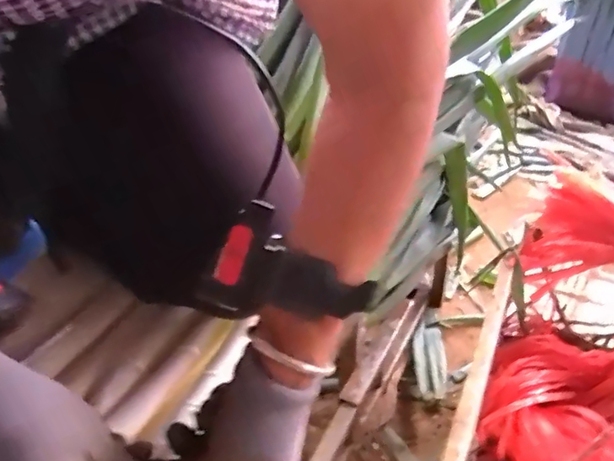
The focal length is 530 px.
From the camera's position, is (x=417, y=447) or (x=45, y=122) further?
(x=417, y=447)

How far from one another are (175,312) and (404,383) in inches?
19.12

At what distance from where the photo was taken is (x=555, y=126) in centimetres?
148.8

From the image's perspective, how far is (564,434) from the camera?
54.0 cm

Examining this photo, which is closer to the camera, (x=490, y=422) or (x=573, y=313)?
(x=490, y=422)

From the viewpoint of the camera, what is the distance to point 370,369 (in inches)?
24.85

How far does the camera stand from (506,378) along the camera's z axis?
580mm

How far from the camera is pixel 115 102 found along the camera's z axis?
427 mm

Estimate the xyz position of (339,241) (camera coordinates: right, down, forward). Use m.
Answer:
(0.022, 0.008, 0.331)

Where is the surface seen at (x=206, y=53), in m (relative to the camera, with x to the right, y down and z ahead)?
(-0.070, -0.130, 0.440)

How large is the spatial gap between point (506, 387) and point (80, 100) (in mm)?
497

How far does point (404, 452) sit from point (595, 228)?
41.9 centimetres

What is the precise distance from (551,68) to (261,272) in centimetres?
158.5

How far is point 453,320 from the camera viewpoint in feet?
2.96

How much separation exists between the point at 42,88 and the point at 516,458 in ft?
1.82

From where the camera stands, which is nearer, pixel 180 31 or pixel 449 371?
pixel 180 31

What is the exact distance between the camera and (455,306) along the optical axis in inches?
38.16

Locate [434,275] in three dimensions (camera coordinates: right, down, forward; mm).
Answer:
(235, 85, 930)

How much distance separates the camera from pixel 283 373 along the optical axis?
31.3 centimetres

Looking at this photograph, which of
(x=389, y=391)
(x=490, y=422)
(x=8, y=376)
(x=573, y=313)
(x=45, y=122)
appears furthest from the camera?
(x=389, y=391)

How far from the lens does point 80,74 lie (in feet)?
1.39

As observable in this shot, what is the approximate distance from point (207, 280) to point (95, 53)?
19.1 centimetres

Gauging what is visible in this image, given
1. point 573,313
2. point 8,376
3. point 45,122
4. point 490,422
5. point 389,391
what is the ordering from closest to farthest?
point 8,376 < point 45,122 < point 490,422 < point 573,313 < point 389,391
